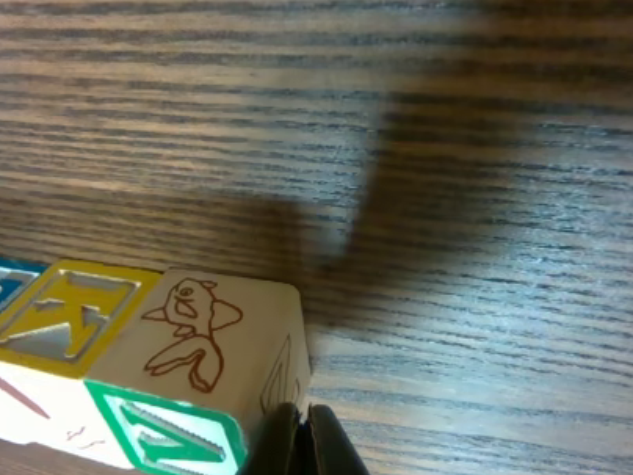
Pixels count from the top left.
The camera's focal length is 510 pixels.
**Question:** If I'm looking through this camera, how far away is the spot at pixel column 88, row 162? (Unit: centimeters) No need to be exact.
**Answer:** 10cm

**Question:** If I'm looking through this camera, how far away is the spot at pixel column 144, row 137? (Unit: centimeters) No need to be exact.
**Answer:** 9cm

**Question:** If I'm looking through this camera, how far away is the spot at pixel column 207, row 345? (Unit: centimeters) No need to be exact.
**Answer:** 9cm

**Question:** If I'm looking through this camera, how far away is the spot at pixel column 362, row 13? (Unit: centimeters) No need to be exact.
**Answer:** 7cm

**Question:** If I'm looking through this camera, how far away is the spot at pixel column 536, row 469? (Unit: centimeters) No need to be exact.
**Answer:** 11cm

